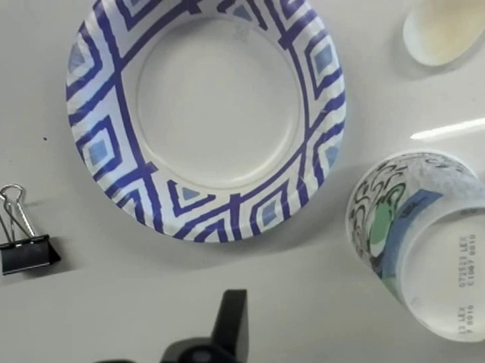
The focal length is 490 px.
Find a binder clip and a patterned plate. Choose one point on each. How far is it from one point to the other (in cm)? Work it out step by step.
Binder clip: at (29, 253), depth ≈ 31.4 cm
Patterned plate: at (208, 91), depth ≈ 29.3 cm
Difference across the image ≈ 15.3 cm
Depth difference = 31.4 - 29.3 = 2.1 cm
Distance = √(difference across the image² + depth difference²) = √(15.3² + 2.1²) = 15.4 cm
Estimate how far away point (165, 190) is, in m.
0.295
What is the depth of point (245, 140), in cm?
29.9
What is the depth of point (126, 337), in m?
0.341
